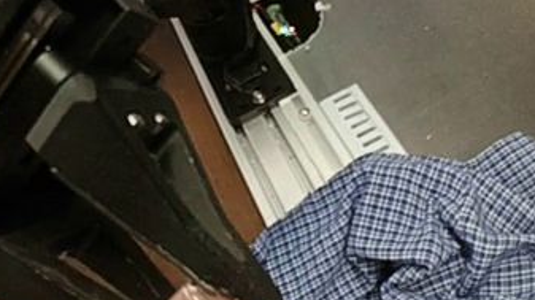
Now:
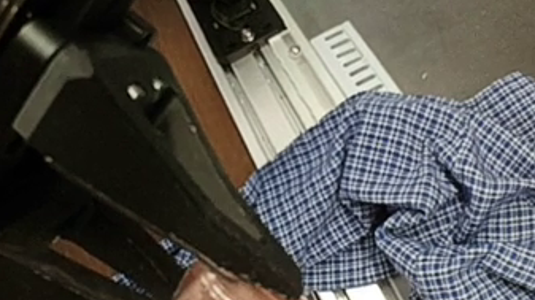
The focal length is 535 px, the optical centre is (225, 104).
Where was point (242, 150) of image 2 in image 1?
[252, 207]
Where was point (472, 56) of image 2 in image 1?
[475, 117]
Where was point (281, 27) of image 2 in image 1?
[291, 90]
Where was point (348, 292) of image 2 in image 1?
out of view
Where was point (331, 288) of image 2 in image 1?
out of view
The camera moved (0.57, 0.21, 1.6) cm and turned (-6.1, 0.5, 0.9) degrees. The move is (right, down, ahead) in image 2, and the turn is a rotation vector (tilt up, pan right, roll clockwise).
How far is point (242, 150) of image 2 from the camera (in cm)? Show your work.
In image 1: (252, 207)
Lens distortion: small
With the camera's turn undone = (252, 207) rotated by (6.1, -0.5, -0.9) degrees = (248, 148)
Disparity in x = 248 - 242 = 6 px, too small to triangulate
Depth ≈ 43.1 cm
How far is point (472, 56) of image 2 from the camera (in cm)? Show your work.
In image 1: (475, 117)
Lens distortion: too large to triangulate
Depth ≈ 40.1 cm
